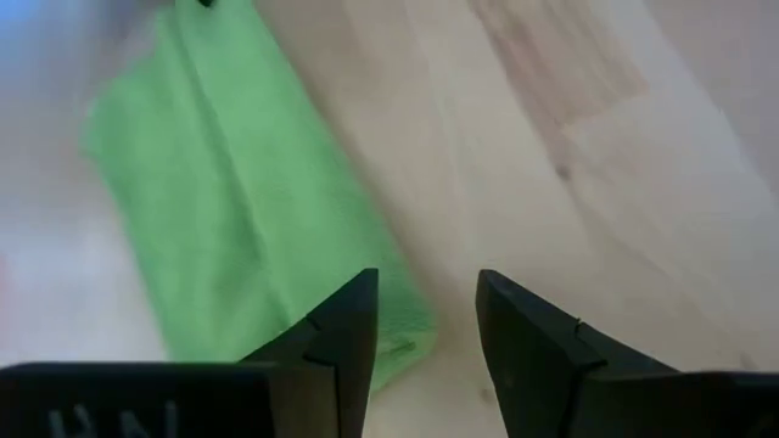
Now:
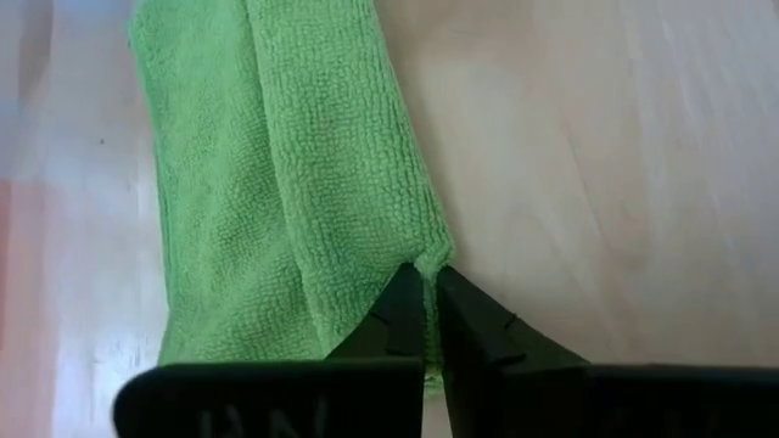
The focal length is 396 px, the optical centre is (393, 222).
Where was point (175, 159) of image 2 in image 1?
[141, 222]
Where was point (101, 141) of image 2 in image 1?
[70, 213]
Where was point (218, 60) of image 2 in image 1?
[171, 140]
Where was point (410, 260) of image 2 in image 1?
moved
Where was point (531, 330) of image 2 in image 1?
on the gripper
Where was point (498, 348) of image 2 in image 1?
on the gripper
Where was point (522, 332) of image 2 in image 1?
on the gripper
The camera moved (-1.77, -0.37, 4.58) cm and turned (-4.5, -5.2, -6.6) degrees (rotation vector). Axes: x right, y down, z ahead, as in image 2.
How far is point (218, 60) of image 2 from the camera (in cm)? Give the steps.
In image 1: (171, 140)
Lens distortion: small
With the camera's turn undone = (171, 140) rotated by (4.5, 5.2, 6.6) degrees = (224, 89)
Parallax in y = 89 - 60 = 29 px
Pixels from centre = 89 - 222 = -133 px
Depth = (focal length * move down - pixels from centre * move ahead) / parallax = (396 * (-0.37) - (-133) * 4.58) / 29 = (-146.52 - (-609.14)) / 29 = 462.62 / 29 = 16.0 cm
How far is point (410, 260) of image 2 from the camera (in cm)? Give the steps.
In image 1: it moved, so can't triangulate
Depth ~ 10.9 cm
